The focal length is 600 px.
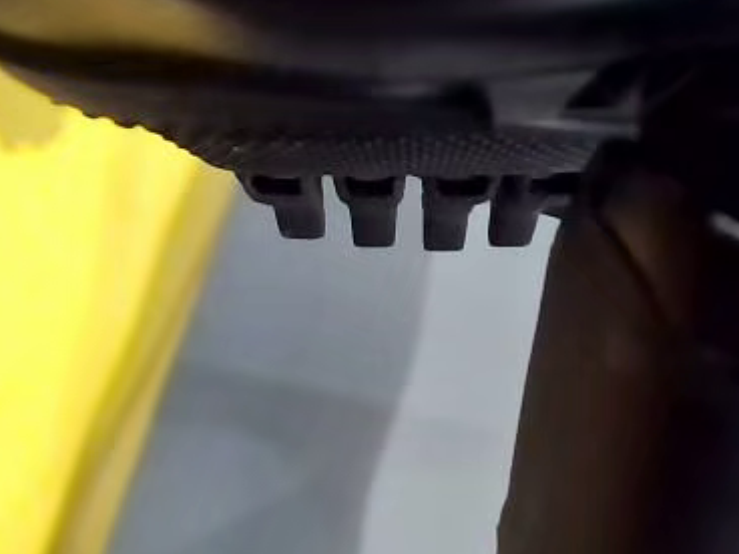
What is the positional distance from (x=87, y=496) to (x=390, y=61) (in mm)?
211

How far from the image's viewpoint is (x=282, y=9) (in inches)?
1.99

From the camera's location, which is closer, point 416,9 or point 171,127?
point 416,9

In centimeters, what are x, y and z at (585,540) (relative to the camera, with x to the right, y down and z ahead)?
(2.0, 2.4, 5.2)

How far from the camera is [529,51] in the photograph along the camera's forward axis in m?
0.050

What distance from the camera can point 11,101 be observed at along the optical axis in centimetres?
15.5

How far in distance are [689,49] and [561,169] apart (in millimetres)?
25

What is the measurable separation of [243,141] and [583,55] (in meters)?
0.038

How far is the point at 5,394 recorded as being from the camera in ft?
0.562

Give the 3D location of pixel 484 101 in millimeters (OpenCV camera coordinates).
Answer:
(11, -16, 57)

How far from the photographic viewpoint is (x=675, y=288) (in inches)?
1.82

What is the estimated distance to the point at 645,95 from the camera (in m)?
0.053

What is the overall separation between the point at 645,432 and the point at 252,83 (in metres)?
0.046

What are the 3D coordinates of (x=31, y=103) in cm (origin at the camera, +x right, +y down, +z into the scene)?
(-8.6, -4.4, 16.3)

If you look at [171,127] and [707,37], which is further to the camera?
[171,127]

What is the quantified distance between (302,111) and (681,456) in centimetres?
4.6

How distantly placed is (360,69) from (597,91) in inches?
0.83

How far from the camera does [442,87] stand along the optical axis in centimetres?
5.4

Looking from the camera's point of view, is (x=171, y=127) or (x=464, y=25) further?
(x=171, y=127)

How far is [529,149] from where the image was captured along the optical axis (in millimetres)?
67

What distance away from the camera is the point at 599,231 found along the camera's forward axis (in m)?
0.054
